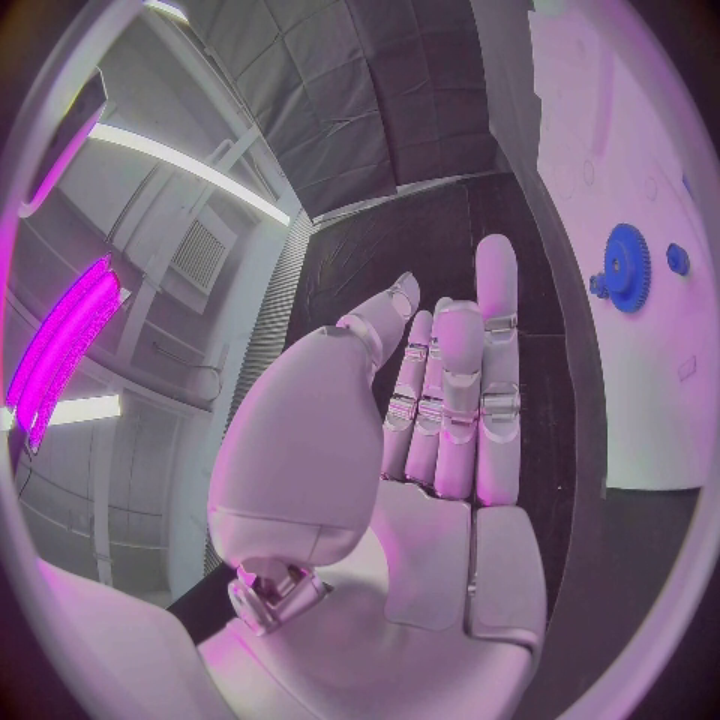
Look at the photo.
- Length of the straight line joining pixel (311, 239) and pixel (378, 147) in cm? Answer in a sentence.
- A string stretched from pixel (311, 239) to pixel (378, 147) would measure 63.6 cm.
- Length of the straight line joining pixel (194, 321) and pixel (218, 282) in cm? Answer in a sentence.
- A string stretched from pixel (194, 321) to pixel (218, 282) would measure 31.6 cm.
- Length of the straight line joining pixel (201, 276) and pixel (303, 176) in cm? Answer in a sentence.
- A string stretched from pixel (201, 276) to pixel (303, 176) would measure 92.6 cm.
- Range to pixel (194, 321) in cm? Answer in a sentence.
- From the viewpoint of this photo, pixel (194, 321) is 116.0 cm away.
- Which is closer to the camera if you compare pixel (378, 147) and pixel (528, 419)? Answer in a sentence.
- Comparing pixel (378, 147) and pixel (528, 419), the smaller distance from the camera belongs to pixel (528, 419).
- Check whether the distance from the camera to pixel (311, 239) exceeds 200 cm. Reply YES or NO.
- NO
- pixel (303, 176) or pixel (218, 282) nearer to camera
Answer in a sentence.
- Out of pixel (303, 176) and pixel (218, 282), closest to the camera is pixel (303, 176).
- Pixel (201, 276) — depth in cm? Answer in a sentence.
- Relative to the camera, pixel (201, 276) sits at a depth of 116.4 cm.
